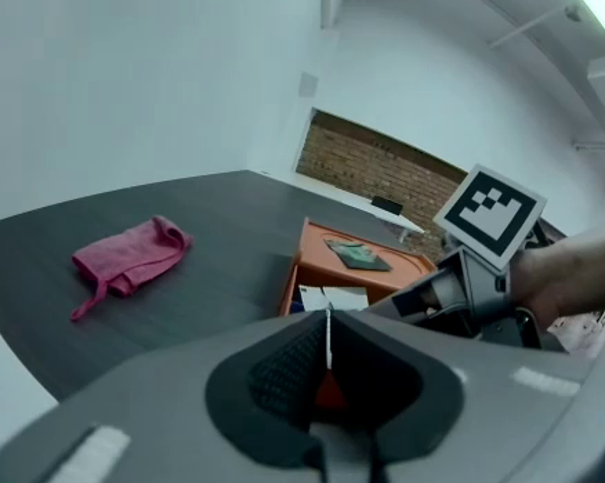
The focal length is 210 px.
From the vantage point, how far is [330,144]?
5.840ft

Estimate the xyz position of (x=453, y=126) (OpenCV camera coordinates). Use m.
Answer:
(1.415, -1.060, 1.464)

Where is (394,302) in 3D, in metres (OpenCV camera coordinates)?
(0.073, 0.052, 0.159)

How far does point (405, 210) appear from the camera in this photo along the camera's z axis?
1.96 metres

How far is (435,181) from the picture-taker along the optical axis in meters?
1.81

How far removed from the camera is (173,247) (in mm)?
256

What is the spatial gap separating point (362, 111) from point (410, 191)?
930 mm

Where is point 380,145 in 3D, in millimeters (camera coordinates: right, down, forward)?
(732, -903, 1744)

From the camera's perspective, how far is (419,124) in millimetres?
1509

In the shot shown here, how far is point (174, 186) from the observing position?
1.605 ft

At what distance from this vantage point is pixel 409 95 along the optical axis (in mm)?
1414

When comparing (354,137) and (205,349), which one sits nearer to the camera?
(205,349)

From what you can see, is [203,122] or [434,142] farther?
[434,142]

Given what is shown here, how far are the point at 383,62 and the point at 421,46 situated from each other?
0.45 meters

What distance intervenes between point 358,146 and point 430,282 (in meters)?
1.91

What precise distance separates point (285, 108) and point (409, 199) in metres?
1.47

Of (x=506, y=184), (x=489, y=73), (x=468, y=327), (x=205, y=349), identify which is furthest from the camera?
(x=489, y=73)

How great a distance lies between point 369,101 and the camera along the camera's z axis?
4.863 feet

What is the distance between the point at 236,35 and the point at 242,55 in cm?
9.0

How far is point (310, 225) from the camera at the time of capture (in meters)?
0.34

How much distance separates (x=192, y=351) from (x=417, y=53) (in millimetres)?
2332

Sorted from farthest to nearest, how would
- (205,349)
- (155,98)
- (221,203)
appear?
(221,203) → (155,98) → (205,349)

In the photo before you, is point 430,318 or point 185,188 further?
point 185,188
